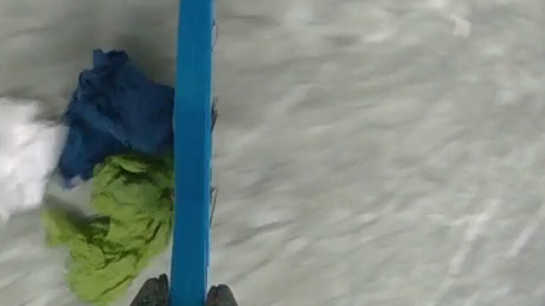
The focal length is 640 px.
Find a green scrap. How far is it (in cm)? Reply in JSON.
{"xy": [115, 240], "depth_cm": 24.2}
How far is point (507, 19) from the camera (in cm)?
29.2
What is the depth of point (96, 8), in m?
0.21
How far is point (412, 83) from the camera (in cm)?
28.3
